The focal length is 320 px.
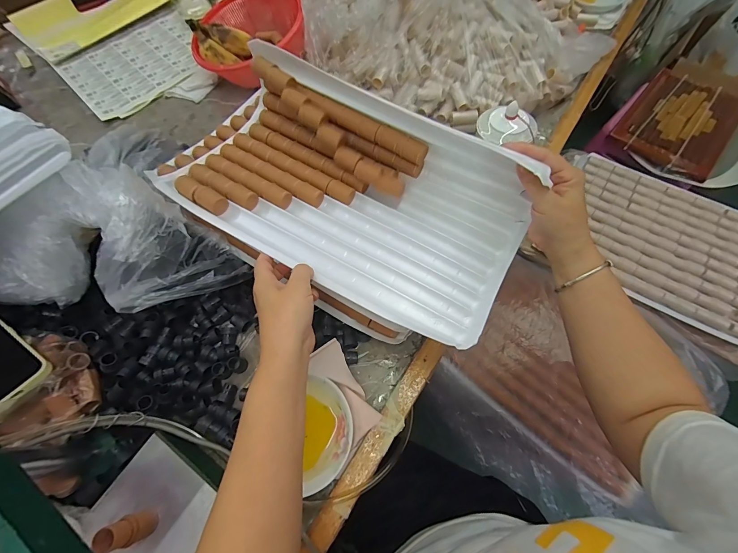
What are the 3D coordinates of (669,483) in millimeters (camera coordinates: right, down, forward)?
(243, 168, 260)

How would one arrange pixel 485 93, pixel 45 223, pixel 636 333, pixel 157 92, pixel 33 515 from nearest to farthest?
1. pixel 33 515
2. pixel 636 333
3. pixel 45 223
4. pixel 485 93
5. pixel 157 92

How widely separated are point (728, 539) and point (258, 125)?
621mm

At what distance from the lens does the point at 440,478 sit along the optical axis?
0.49 metres

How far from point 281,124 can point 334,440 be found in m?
0.45

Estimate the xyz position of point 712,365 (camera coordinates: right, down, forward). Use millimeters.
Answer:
(593, 154, 555)

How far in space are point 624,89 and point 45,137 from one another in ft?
5.87

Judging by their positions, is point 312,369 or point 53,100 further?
point 53,100

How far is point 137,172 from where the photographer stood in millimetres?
461

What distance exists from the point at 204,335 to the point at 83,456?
17.2 cm

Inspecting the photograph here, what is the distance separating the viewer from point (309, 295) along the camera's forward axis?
31.3cm

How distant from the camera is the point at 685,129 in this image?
2.782ft

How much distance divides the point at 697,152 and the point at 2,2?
9.978 ft

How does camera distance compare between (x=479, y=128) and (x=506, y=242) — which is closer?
(x=506, y=242)

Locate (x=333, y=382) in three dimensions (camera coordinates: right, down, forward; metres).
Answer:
(-0.045, 0.133, 0.403)

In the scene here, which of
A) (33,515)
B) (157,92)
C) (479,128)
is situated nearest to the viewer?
(33,515)

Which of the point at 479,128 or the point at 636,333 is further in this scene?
the point at 479,128

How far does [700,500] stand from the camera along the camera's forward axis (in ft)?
0.74

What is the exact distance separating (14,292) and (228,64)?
0.52m

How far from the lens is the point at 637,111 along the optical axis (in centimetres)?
88.8

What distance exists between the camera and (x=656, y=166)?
84.8cm

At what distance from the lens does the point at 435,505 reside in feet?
1.52

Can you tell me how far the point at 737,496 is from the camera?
20.2 centimetres
